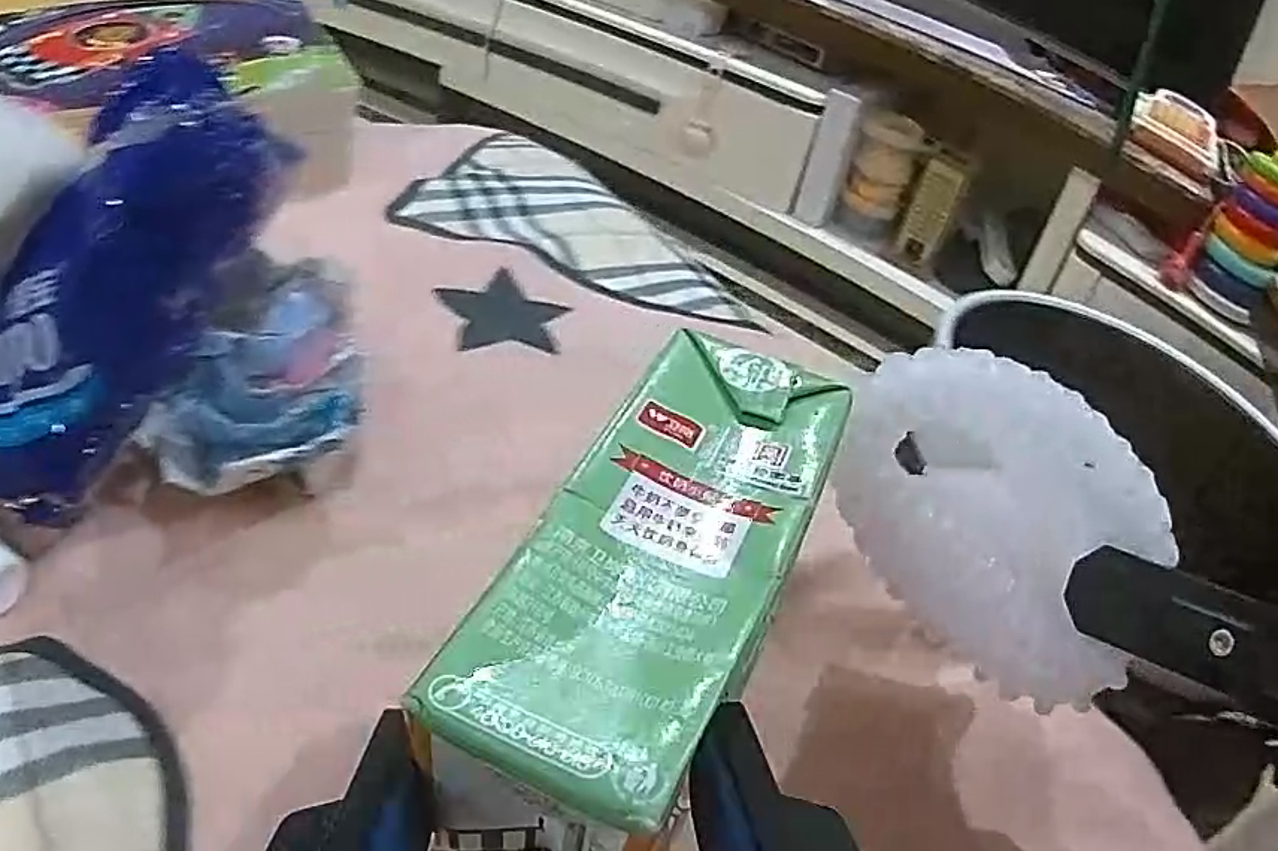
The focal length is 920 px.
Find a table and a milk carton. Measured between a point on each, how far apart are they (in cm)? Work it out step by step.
Table: pixel (302, 653), depth ≈ 19.0 cm
Milk carton: pixel (645, 563), depth ≈ 11.8 cm
Offset in the image plane ≈ 7.0 cm
Depth offset = 19.0 − 11.8 = 7.2 cm
Straight-line distance = √(offset in the image plane² + depth offset²) = √(7.0² + 7.2²) = 10.0 cm
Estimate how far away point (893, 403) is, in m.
0.185
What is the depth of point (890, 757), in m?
0.198
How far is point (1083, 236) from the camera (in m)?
1.075
